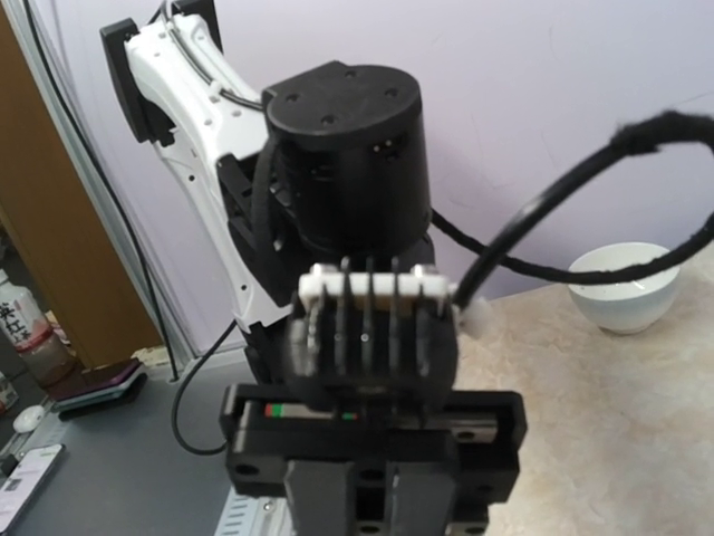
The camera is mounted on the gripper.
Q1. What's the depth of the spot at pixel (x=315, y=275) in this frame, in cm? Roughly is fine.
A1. About 11 cm

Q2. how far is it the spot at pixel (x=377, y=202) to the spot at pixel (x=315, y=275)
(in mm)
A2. About 88 mm

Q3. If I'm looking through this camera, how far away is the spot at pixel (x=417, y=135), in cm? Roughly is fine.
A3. About 20 cm

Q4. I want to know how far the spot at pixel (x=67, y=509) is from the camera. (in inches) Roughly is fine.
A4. About 24 in

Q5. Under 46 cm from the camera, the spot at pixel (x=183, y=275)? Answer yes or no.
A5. No

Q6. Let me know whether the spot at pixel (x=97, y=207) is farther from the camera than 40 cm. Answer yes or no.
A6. Yes

